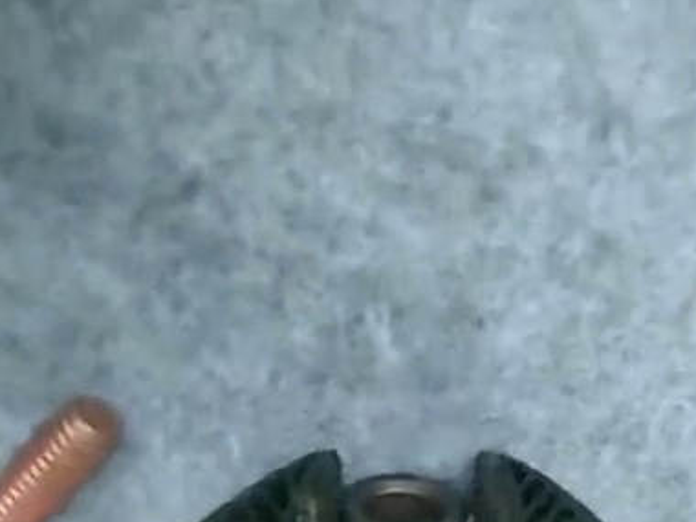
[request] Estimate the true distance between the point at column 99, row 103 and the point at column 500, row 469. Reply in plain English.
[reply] Between the point at column 99, row 103 and the point at column 500, row 469, the distance is 6.9 cm.
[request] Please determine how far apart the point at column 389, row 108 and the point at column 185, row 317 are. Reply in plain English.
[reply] The point at column 389, row 108 and the point at column 185, row 317 sit about 3.9 cm from each other.
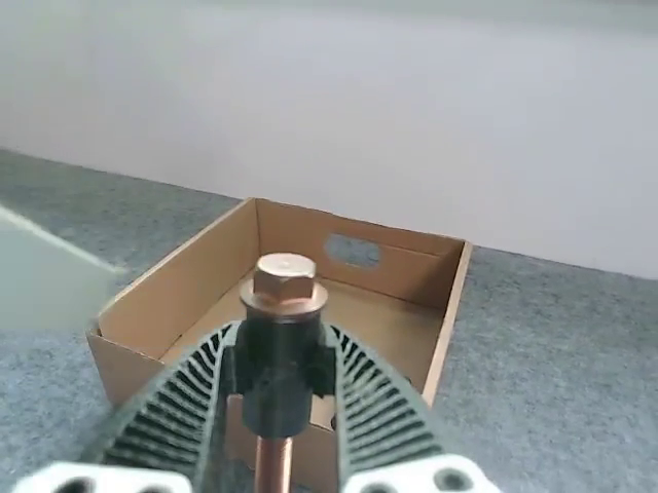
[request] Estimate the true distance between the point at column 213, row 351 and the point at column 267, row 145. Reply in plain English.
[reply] Between the point at column 213, row 351 and the point at column 267, row 145, the distance is 39.7 cm.
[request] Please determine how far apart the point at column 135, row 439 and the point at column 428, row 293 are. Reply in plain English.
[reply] The point at column 135, row 439 and the point at column 428, row 293 sit about 32.0 cm from each other.
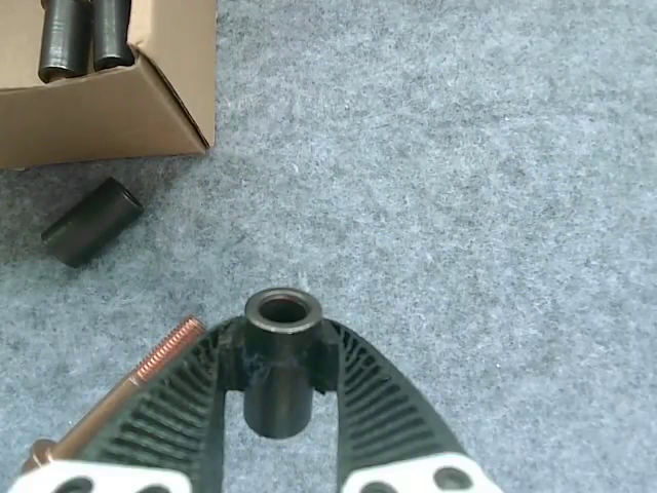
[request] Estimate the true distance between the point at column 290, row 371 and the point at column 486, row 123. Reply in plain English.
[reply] Between the point at column 290, row 371 and the point at column 486, row 123, the distance is 12.9 cm.
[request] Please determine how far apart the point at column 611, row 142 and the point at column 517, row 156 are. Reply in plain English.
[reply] The point at column 611, row 142 and the point at column 517, row 156 sit about 3.6 cm from each other.
